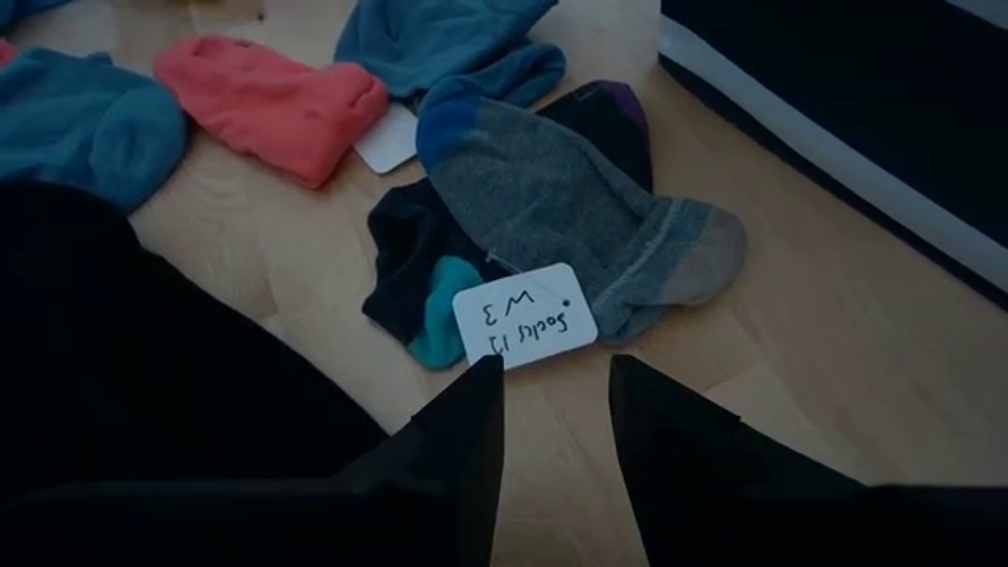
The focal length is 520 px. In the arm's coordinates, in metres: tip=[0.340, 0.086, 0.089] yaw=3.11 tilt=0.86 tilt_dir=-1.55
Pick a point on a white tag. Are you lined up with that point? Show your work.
White tag: pixel (529, 317)
Where the gripper would land if lowered vertically: (550, 455)
Error right in the picture ≈ -0.007 m
Error up in the picture ≈ 0.049 m
Picture right, in the arm's axes = (cos(yaw), sin(yaw)) = (cos(3.11), sin(3.11)) = (-1.000, 0.032)
Picture up, in the arm's axes = (-sin(yaw), cos(yaw)) = (-0.032, -1.000)
Move = error right · picture right + error up · picture up = -0.007 · (-1.000, 0.032) + 0.049 · (-0.032, -1.000) = (0.005, -0.049) m
Target = tip + move = (0.340, 0.086) + (0.005, -0.049) = (0.345, 0.037) m
Length of the move = √(0.005² + (-0.049)²) = 0.049 m
Lined up (within 0.02 m)? 0.049 ≥ 0.02, so no
